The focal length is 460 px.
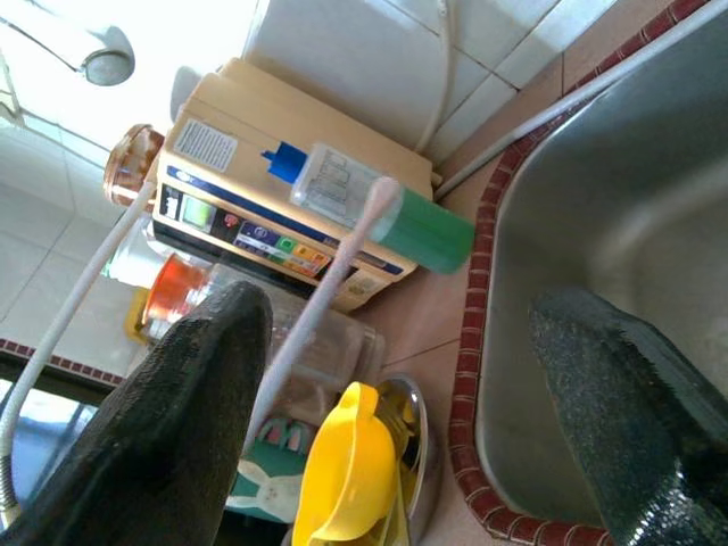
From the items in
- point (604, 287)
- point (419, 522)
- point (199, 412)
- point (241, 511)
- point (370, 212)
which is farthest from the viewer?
point (241, 511)

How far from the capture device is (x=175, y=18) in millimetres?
493

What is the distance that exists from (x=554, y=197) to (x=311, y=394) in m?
0.338

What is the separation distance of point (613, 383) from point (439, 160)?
51.4 cm

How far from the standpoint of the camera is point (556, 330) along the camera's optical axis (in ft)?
0.291

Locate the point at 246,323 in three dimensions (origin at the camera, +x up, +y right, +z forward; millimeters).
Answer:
(-10, -22, 87)

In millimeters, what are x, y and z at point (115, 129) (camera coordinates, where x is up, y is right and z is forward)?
(212, -376, 689)

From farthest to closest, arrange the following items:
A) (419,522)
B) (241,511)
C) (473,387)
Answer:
(241,511), (473,387), (419,522)

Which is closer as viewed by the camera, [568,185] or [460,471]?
[460,471]

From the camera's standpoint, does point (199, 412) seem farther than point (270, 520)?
No

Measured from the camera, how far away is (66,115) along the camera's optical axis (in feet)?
2.265

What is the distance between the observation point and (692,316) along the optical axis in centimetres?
37.1

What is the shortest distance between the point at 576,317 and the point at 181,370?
6.7cm

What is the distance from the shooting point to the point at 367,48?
0.462 metres

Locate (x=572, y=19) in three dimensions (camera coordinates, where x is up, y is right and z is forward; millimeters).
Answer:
(214, 179, 388)

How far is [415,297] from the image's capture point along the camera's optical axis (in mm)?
486

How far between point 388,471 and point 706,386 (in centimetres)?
32.0

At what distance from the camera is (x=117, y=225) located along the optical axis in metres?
0.472

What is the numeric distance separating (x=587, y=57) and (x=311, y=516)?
0.448 meters

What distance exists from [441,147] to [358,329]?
0.777ft

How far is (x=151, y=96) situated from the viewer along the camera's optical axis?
0.604 m

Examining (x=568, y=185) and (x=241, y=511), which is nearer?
(x=568, y=185)

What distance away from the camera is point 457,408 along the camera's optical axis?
349 millimetres
